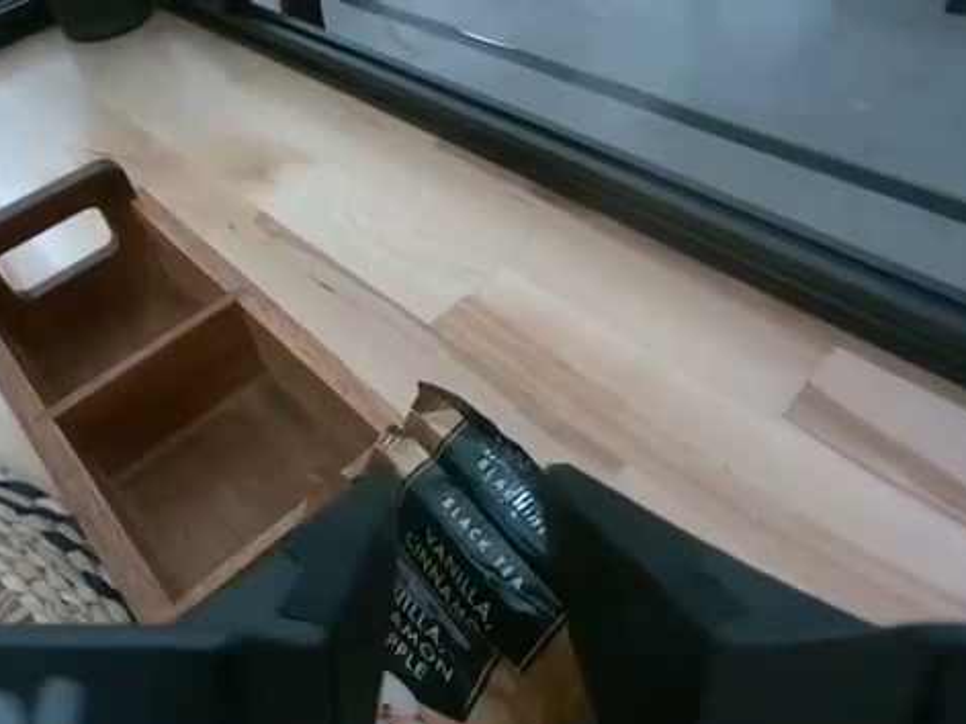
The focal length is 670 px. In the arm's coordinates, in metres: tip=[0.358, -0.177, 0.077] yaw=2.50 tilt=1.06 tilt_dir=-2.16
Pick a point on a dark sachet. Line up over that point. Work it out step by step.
Dark sachet: at (455, 543)
Going straight down, the gripper lands at: (474, 538)
Error right in the picture ≈ -0.004 m
Error up in the picture ≈ 0.000 m
Picture right, in the arm's axes = (cos(yaw), sin(yaw)) = (cos(2.50), sin(2.50)) = (-0.801, 0.598)
Picture up, in the arm's axes = (-sin(yaw), cos(yaw)) = (-0.598, -0.801)
Move = error right * picture right + error up * picture up = -0.004 * (-0.801, 0.598) + 0.000 * (-0.598, -0.801) = (0.003, -0.002) m
New position = tip + move = (0.358, -0.177) + (0.003, -0.002) = (0.361, -0.179) m
Length of the move = sqrt(0.003^2 + (-0.002)^2) = 0.004 m
Already lined up (within 0.02 m)? 0.004 < 0.02, so yes
